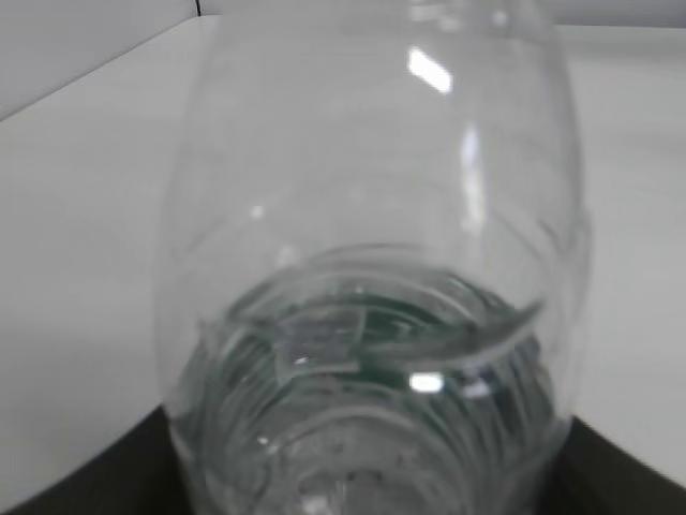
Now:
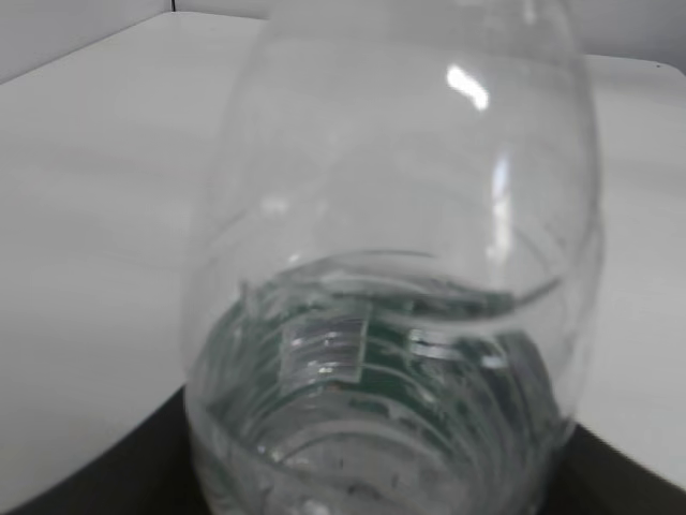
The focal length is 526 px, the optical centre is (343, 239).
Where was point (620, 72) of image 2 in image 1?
[662, 35]
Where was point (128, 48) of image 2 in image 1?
[159, 54]
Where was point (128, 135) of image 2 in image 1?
[166, 138]
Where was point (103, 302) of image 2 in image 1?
[156, 301]
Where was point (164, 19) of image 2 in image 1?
[188, 25]
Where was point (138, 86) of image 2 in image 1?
[173, 90]
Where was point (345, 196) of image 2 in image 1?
[384, 183]
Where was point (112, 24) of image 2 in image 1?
[142, 31]
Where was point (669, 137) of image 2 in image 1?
out of view
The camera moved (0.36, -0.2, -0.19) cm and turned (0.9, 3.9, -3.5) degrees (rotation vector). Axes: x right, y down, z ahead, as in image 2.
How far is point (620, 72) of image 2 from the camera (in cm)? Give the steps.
Match in image 1: (662, 35)
Lens distortion: small
Corrected for the turn = (662, 35) rotated by (-0.9, -3.9, 3.5) degrees = (624, 70)
Parallax in x = 624 - 620 = 4 px, too small to triangulate
Depth ≈ 55.2 cm
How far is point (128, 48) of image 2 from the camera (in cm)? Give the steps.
Match in image 1: (159, 54)
Lens distortion: small
Corrected for the turn = (159, 54) rotated by (-0.9, -3.9, 3.5) degrees = (131, 46)
Parallax in x = 131 - 128 = 3 px, too small to triangulate
Depth ≈ 53.0 cm
